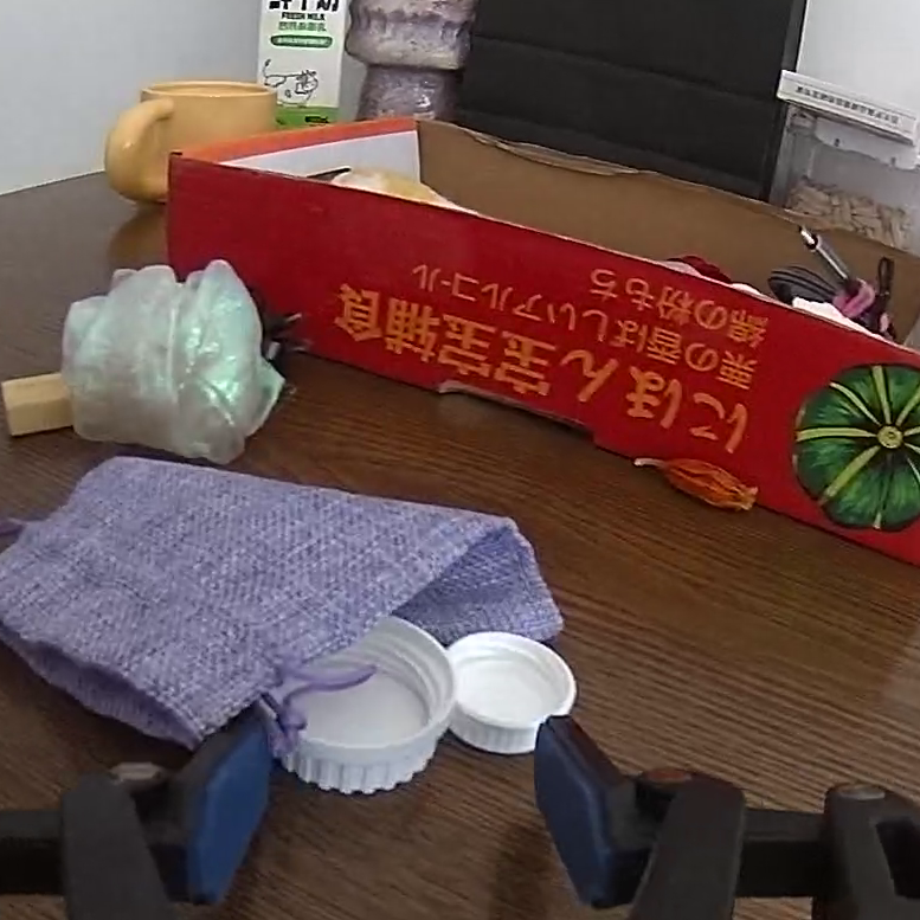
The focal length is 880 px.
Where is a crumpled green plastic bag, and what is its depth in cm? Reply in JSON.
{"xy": [166, 360], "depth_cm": 23.9}
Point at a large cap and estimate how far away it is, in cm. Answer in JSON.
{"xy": [367, 715], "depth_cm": 16.5}
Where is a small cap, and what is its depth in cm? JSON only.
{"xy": [512, 688], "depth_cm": 18.8}
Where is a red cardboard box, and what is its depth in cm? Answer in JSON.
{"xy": [580, 336], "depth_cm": 28.6}
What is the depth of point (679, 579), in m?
0.244
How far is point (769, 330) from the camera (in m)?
0.254
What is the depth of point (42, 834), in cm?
8.6
